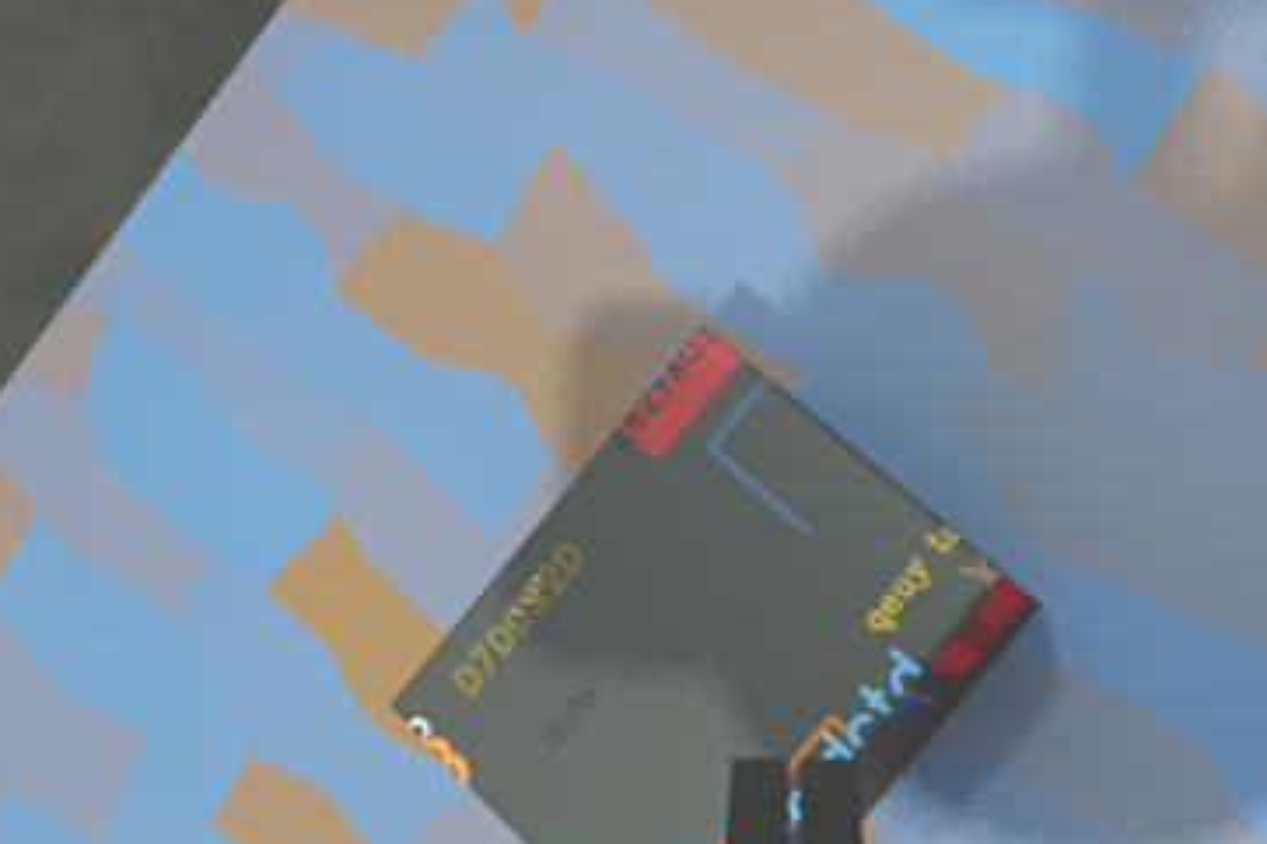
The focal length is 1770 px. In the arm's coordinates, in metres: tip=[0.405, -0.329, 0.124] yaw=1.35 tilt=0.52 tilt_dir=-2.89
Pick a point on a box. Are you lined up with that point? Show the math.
Box: pixel (708, 628)
Going straight down, the gripper lands at: (1057, 802)
Error right in the image: about -0.046 m
Error up in the image: about 0.027 m
Image right, in the arm's axes = (cos(yaw), sin(yaw)) = (cos(1.35), sin(1.35)) = (0.219, 0.976)
Image up, in the arm's axes = (-sin(yaw), cos(yaw)) = (-0.976, 0.219)
Move = error right * image right + error up * image up = -0.046 * (0.219, 0.976) + 0.027 * (-0.976, 0.219) = (-0.036, -0.039) m
New position = tip + move = (0.405, -0.329) + (-0.036, -0.039) = (0.369, -0.368) m
Length of the move = sqrt((-0.036)^2 + (-0.039)^2) = 0.053 m
Lined up (within 0.02 m)? 0.053 >= 0.02, so no
